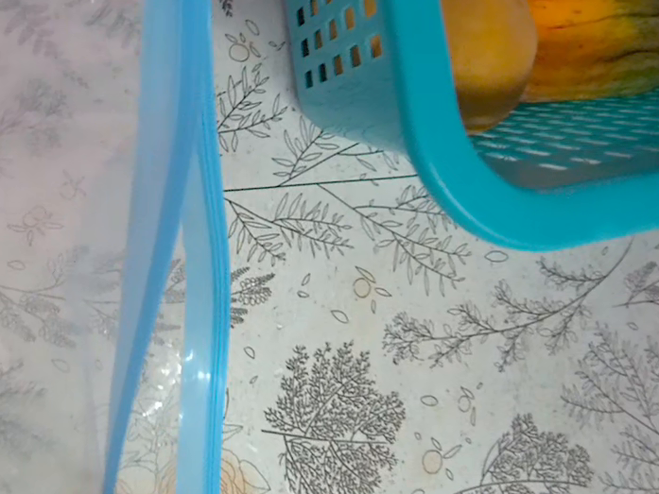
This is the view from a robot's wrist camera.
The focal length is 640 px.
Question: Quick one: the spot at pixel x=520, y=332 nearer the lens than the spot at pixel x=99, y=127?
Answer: No

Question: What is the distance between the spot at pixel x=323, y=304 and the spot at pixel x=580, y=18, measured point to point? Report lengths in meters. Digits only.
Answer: 0.132

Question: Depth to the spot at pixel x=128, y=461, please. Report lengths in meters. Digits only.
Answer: 0.228

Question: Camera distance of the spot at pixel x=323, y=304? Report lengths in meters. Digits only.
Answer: 0.269

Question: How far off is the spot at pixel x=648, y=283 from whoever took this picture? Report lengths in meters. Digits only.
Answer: 0.358

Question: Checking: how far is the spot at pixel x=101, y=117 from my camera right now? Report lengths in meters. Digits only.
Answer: 0.216

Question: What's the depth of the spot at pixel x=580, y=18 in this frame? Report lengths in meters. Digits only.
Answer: 0.269

